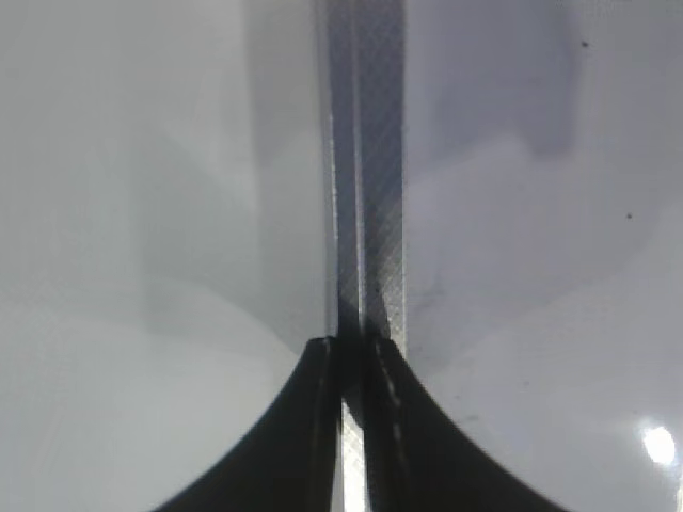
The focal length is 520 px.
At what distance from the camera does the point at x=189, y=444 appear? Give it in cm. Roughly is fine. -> approximately 13 centimetres
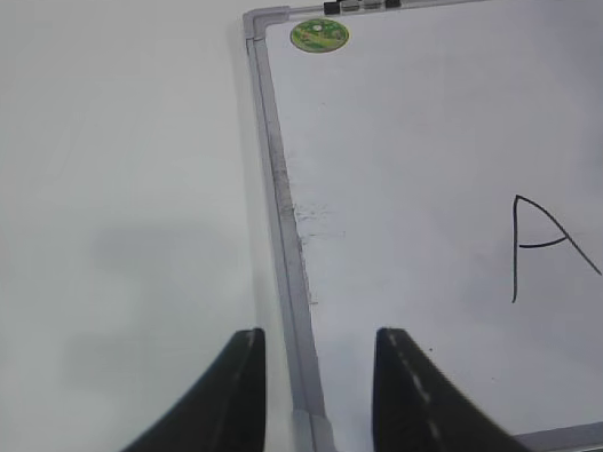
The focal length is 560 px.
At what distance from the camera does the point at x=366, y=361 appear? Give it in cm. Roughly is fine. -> approximately 32 centimetres
